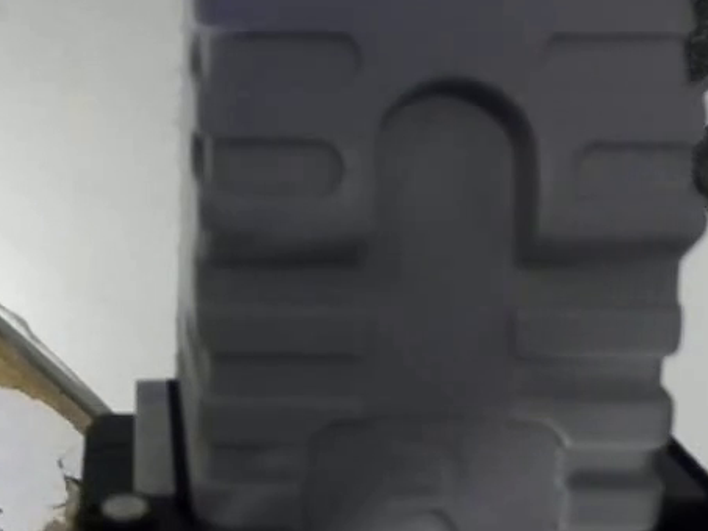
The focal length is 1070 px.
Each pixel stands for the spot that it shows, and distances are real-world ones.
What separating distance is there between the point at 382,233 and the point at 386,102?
1.5cm

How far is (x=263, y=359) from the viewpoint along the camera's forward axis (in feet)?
0.41

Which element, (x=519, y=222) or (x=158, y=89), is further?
(x=158, y=89)

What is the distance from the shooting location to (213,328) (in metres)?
0.12

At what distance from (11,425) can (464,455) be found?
27.6 cm

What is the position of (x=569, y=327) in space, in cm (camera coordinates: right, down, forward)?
(2.4, 0.7, 12.9)

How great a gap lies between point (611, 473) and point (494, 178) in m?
0.04

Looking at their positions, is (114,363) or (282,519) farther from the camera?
(114,363)

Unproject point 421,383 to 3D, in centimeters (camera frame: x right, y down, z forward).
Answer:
(0.7, 1.4, 12.8)

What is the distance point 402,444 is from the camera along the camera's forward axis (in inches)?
5.07

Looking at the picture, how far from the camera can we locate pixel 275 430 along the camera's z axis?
126 millimetres

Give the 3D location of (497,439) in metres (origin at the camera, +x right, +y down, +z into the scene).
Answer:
(0.016, 0.021, 0.130)

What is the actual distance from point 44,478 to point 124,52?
0.17 m

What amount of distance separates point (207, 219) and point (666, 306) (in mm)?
54

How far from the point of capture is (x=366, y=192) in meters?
0.12

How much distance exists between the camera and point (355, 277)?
0.12 metres

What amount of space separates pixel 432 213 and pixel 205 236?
0.03m

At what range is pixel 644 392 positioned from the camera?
132 millimetres

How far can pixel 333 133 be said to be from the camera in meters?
0.12

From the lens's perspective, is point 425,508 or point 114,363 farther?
point 114,363

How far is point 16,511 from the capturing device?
38.9 centimetres
